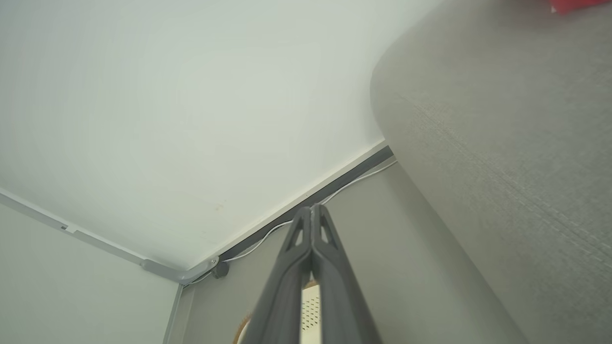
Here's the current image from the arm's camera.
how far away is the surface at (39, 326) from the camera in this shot About 55.7 centimeters from the camera.
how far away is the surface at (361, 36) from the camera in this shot About 58.3 centimeters from the camera.
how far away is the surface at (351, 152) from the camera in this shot About 77.5 centimeters from the camera.
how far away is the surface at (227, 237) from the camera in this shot About 92.2 centimeters from the camera.
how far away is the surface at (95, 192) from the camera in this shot About 72.4 centimeters from the camera.
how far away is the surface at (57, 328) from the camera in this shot About 58.4 centimeters from the camera.
